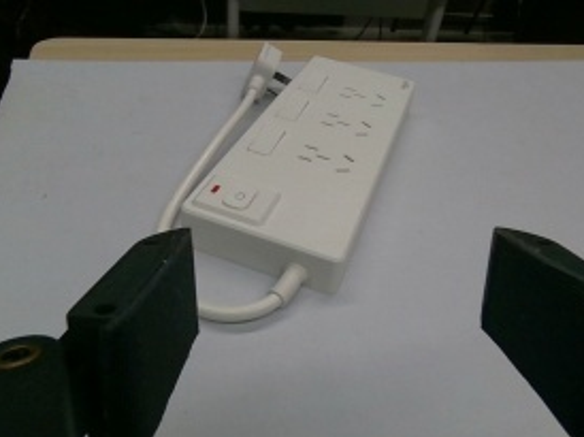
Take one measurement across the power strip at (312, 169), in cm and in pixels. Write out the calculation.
Real span ≈ 8.4 cm
Edge pixels: (240, 141), (371, 192)
Apparent span = √((371 − 240)² + (192 − 141)²) = 141 px
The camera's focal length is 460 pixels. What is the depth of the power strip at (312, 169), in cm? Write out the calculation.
Distance = focal length × real span / apparent span = 460 × 8.4 / 141 = 27.4 cm
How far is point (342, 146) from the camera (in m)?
0.284
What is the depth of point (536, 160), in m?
0.346
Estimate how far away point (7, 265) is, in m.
0.221
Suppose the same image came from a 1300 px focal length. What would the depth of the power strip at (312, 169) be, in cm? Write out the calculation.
Distance = focal length × real span / apparent span = 1300 × 8.4 / 141 = 77.4 cm
